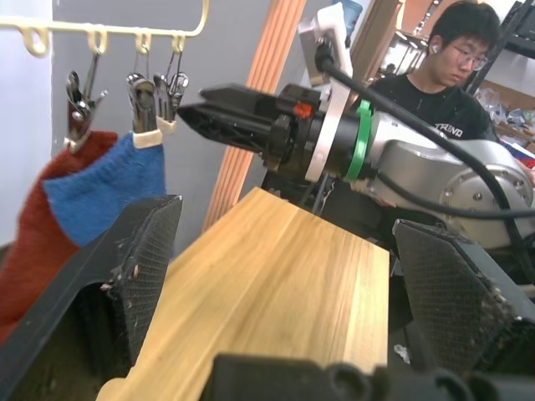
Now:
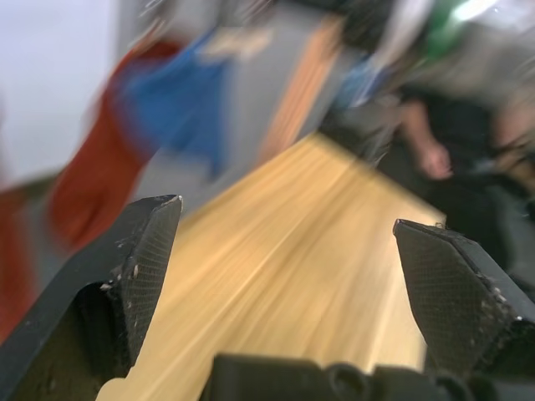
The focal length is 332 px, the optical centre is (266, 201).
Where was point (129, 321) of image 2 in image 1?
on the gripper
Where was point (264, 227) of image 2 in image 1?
[219, 288]
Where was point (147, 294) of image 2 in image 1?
on the gripper
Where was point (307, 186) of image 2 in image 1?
[259, 238]
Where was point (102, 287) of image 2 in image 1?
on the gripper
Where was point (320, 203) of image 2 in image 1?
[273, 253]
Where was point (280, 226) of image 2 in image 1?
[235, 285]
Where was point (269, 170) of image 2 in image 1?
[220, 226]
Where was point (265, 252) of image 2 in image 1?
[222, 316]
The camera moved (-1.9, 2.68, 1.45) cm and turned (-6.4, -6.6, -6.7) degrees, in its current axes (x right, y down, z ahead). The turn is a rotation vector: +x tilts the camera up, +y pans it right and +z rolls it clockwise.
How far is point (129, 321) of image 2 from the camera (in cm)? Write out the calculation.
Same point in image 1: it moves with the camera, so can't triangulate
Estimated depth ≈ 6.5 cm
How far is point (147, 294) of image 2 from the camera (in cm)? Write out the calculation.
Same point in image 1: it moves with the camera, so can't triangulate
Estimated depth ≈ 7.4 cm
